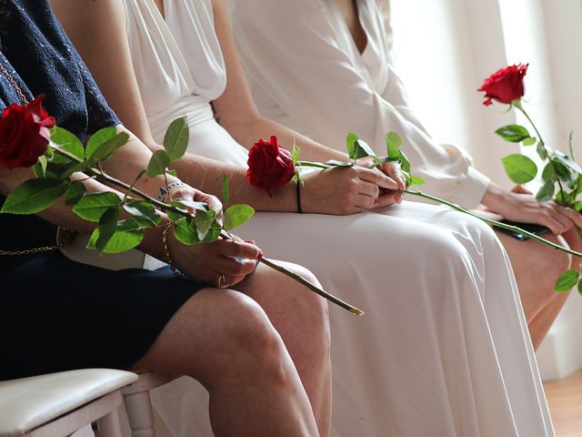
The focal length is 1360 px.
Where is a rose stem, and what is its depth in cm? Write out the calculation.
Location: (223, 235)
Edges: (54, 147), (362, 314)
Size in the image = sqrt((362 - 54)^2 + (314 - 147)^2) = 350 px
Real size: about 39.1 cm
Depth = focal length * real size / size in the image = 1360 * 39.1 / 350 = 151.9 cm
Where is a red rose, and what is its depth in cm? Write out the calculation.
Location: (269, 165)
Edges: (262, 138), (270, 193)
Size in the image = sqrt((270 - 262)^2 + (193 - 138)^2) = 56 px
Real size: about 7.2 cm
Depth = focal length * real size / size in the image = 1360 * 7.2 / 56 = 174.9 cm
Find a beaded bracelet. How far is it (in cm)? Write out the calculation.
Location: (168, 250)
Edges: (165, 225), (175, 275)
Size in the image = sqrt((175 - 165)^2 + (275 - 225)^2) = 51 px
Real size: about 5.9 cm
Depth = focal length * real size / size in the image = 1360 * 5.9 / 51 = 157.3 cm
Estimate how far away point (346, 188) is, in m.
1.872
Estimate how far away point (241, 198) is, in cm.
187.7
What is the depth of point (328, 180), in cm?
188.6
